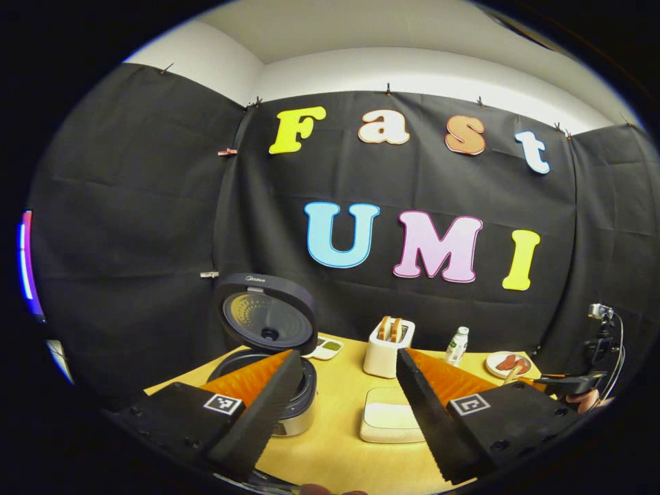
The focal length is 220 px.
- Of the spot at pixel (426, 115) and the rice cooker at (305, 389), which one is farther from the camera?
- the spot at pixel (426, 115)
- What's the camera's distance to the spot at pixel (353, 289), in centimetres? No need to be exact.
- 96 centimetres
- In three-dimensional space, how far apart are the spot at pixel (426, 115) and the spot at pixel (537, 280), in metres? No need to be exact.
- 1.04 metres
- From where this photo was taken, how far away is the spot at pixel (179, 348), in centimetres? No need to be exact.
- 81 centimetres
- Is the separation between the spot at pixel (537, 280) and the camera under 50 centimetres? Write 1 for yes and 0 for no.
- 0
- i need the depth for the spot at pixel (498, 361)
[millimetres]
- 559 millimetres
